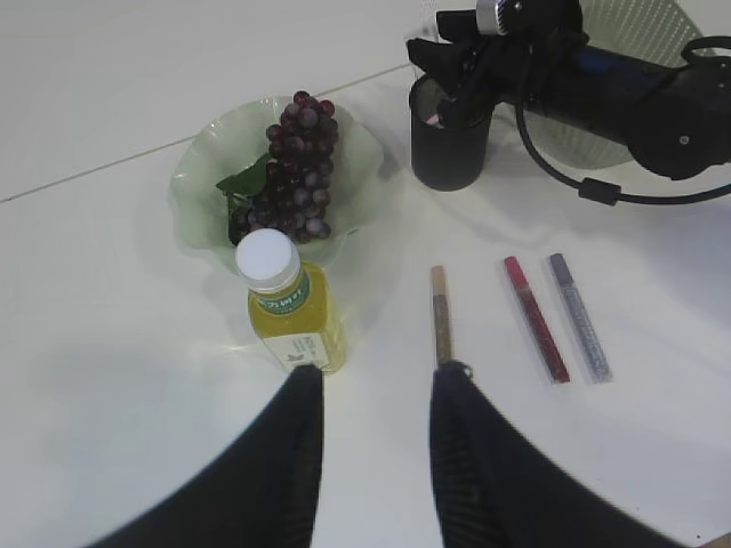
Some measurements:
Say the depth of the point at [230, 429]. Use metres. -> Roughly 0.516 m from the viewpoint.
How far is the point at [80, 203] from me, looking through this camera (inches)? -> About 25.4 in.
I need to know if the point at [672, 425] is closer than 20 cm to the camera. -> No
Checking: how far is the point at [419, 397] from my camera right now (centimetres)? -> I'd estimate 51.5 cm.
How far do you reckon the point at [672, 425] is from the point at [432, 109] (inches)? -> It comes to 14.1 in.
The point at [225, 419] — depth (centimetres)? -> About 52.1 cm from the camera.
